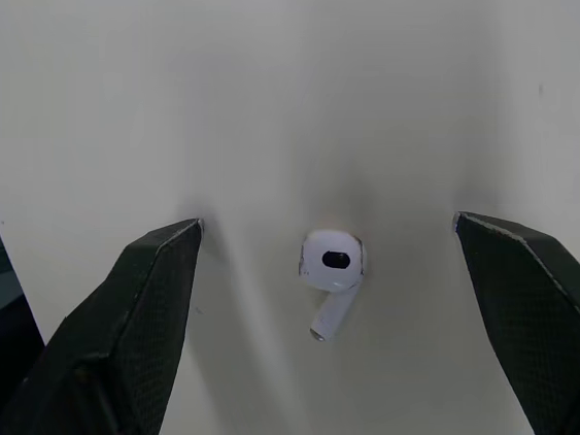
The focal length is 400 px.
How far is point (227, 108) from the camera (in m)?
0.098
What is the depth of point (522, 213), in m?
0.102
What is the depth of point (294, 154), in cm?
9.9
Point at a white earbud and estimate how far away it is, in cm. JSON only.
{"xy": [334, 257], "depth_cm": 9.9}
